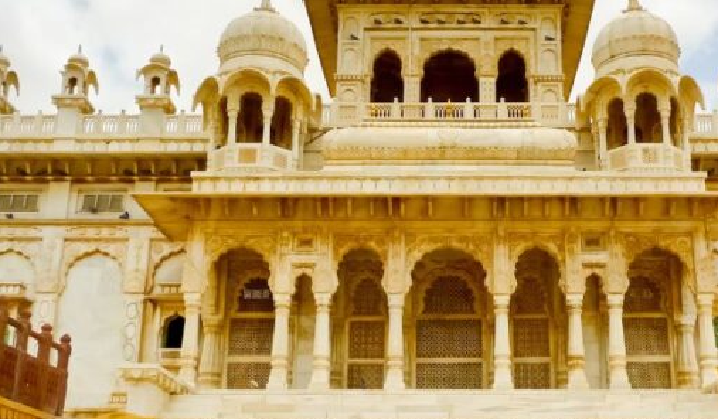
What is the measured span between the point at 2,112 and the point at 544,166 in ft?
45.8

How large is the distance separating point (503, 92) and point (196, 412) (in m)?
13.3

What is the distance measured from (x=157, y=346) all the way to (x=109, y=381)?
51.5 inches

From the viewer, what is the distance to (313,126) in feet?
76.7

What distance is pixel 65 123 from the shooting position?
80.3 feet

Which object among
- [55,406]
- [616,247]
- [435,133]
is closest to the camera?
[55,406]

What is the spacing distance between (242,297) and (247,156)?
9.98ft

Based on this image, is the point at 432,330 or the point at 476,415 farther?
the point at 432,330

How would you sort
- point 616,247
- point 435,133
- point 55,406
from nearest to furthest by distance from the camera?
1. point 55,406
2. point 616,247
3. point 435,133

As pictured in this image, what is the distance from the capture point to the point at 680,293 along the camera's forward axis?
18.6m

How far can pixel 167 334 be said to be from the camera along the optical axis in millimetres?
23039

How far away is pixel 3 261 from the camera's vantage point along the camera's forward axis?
2364 centimetres

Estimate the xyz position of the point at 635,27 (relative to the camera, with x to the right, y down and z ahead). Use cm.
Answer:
(618, -408, 2086)

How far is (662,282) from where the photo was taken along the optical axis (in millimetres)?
19450

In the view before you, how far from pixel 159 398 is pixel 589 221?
338 inches

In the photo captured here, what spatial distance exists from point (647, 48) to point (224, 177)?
9623mm

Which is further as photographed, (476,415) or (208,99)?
(208,99)

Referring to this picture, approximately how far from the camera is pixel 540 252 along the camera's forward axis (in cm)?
1977

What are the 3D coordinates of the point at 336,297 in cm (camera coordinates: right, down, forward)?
(-46, 187, 2006)

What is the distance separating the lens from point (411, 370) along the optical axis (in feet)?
62.9

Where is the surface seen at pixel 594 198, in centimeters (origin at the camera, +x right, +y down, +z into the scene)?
(444, -21, 1757)

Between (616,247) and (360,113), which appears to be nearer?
(616,247)

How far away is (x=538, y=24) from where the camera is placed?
22.9 m
